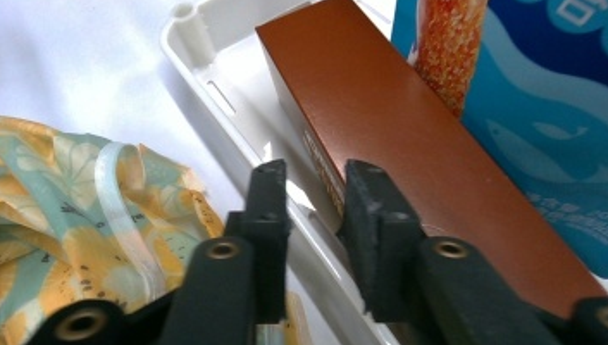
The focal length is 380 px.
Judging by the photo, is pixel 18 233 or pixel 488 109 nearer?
pixel 488 109

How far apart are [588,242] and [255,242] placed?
0.140m

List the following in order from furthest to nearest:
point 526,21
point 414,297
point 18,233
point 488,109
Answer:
point 18,233
point 488,109
point 526,21
point 414,297

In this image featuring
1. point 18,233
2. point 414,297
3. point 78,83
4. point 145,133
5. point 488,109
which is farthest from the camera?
point 78,83

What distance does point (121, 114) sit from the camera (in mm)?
237

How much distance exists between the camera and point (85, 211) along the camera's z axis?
0.127 m

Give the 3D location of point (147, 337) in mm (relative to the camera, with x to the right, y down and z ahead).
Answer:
(-27, 29, 64)

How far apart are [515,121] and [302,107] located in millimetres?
76

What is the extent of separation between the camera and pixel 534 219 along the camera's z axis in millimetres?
118

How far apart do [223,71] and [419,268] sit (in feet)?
0.672

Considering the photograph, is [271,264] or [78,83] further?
[78,83]

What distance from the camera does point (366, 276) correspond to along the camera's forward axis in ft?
0.275

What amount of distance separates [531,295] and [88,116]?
0.255 metres

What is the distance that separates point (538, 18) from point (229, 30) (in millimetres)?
188

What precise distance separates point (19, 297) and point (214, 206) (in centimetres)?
10.5

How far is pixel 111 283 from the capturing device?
9.6cm

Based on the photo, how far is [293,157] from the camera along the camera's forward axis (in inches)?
7.95

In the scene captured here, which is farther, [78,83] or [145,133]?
[78,83]

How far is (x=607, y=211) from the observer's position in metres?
0.130

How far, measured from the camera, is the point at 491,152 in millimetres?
141

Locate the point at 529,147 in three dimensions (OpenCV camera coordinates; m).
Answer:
(0.075, -0.008, 0.126)

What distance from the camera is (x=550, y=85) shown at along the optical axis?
4.28 inches

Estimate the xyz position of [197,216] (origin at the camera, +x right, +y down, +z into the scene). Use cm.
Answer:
(-4.4, 1.8, 15.3)
